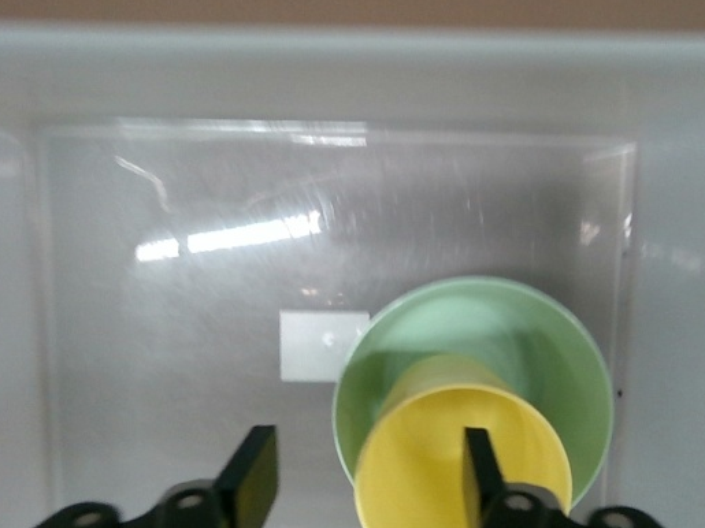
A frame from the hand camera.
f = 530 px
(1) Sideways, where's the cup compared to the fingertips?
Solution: 0.9 in to the right
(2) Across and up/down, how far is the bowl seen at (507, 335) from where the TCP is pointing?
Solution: 2.5 in to the right, 0.9 in up
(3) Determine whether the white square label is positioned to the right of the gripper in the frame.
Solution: no
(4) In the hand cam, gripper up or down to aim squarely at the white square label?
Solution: up
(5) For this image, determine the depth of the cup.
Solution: 9.5 in
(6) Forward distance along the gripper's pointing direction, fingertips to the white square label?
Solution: 4.2 in
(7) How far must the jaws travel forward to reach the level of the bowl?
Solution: 4.1 in
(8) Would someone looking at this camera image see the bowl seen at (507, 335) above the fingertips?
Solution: yes
